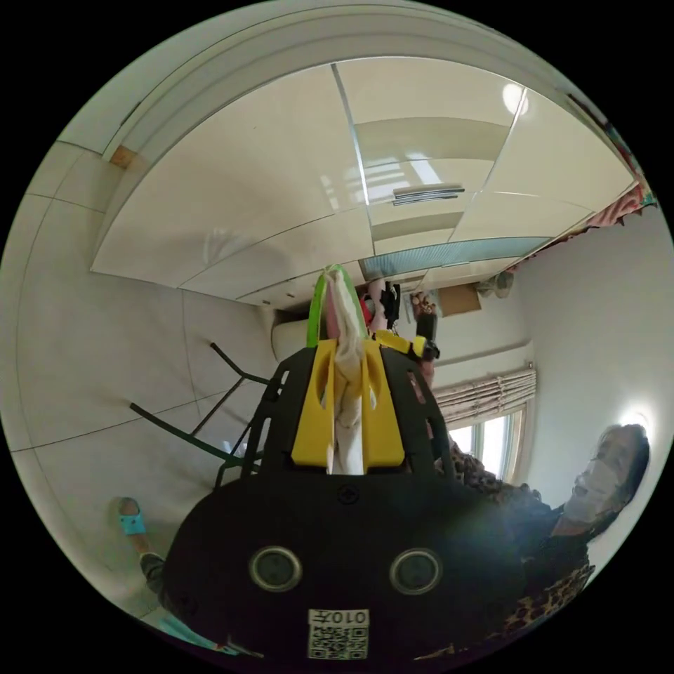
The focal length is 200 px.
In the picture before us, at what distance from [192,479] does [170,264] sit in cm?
110.9

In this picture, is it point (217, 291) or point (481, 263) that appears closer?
point (217, 291)

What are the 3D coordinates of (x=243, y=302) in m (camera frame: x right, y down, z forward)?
(-0.804, -0.340, 1.517)

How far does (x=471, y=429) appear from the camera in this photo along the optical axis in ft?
9.628

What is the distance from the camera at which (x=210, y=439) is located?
98.1 cm

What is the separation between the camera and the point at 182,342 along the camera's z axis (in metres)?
0.933

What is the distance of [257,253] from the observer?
77.3 centimetres

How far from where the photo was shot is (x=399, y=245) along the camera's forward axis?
1.020 metres

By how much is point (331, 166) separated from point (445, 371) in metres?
2.899

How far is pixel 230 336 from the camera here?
134.1cm

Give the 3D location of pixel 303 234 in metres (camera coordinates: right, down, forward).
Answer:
(-0.145, -0.444, 0.722)

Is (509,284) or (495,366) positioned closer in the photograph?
(509,284)

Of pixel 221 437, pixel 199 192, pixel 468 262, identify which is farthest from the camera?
pixel 468 262

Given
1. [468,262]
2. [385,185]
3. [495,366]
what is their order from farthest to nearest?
[495,366] > [468,262] > [385,185]

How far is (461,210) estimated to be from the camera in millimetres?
664

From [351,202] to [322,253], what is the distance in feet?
1.297

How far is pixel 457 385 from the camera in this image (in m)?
2.575

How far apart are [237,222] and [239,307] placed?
3.511 feet

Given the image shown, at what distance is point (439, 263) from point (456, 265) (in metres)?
0.246

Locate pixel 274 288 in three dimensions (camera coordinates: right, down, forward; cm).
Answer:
(-45.6, -38.2, 130.4)

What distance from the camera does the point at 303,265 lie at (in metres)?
1.039

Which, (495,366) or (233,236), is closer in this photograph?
(233,236)

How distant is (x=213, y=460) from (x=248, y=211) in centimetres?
132.3
